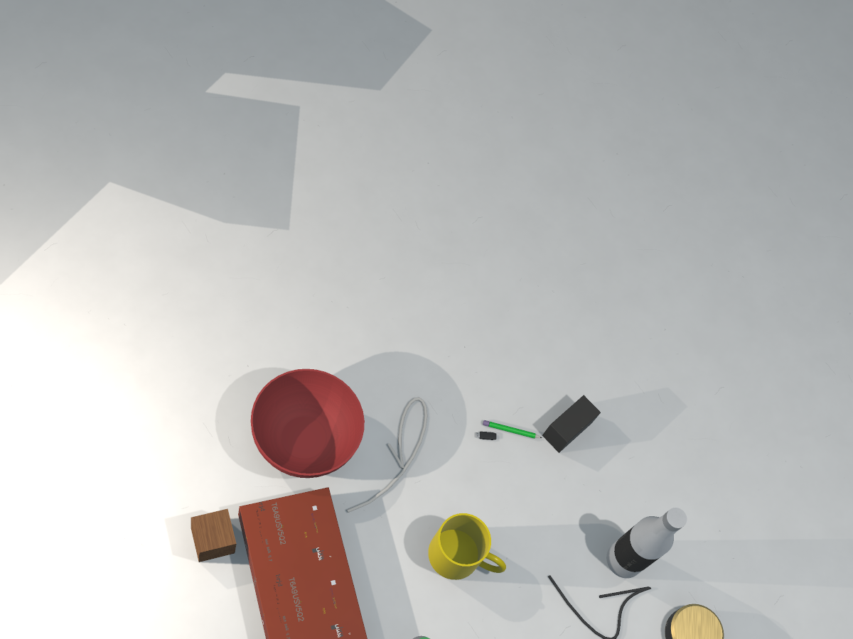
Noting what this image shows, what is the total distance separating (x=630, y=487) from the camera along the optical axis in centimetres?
200.9

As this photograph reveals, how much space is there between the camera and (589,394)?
206.9cm

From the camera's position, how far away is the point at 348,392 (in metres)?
1.919

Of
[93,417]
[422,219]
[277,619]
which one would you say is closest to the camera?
[277,619]

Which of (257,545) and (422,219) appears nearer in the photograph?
(257,545)

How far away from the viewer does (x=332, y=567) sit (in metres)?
1.821

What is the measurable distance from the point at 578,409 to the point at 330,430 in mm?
399

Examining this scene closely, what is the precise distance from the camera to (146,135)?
213.2 centimetres

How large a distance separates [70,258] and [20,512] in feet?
1.405

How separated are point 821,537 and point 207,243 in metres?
1.123

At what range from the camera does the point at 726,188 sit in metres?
2.304

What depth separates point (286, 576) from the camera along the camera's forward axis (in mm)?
1804

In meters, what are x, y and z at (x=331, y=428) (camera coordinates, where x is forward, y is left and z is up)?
(1.954, 0.150, -0.172)

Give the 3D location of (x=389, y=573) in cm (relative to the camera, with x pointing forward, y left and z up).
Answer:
(187.8, 5.7, -38.5)

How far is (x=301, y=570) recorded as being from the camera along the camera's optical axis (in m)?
1.811

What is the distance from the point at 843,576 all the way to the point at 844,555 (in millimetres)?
35

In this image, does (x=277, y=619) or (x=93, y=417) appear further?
(x=93, y=417)
